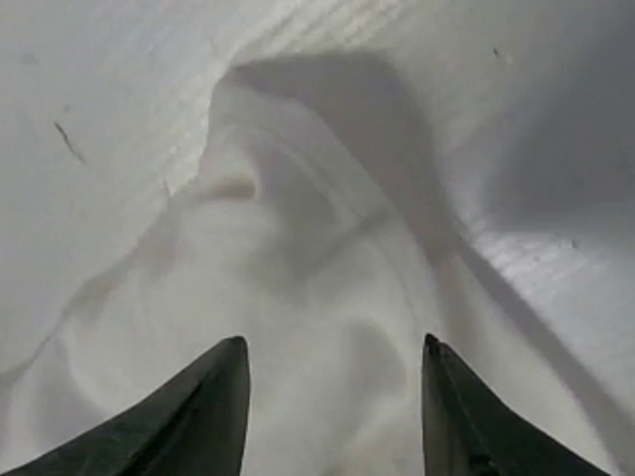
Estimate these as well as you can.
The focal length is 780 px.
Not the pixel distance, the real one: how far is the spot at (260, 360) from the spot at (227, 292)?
0.019 meters
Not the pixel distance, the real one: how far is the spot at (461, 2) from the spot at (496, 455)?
0.090 meters
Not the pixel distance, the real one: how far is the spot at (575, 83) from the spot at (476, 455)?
0.083 meters
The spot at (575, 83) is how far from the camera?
0.143 meters
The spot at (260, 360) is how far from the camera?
0.181 meters
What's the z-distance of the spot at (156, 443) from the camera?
0.093 meters
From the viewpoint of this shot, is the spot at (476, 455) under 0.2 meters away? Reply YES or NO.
YES
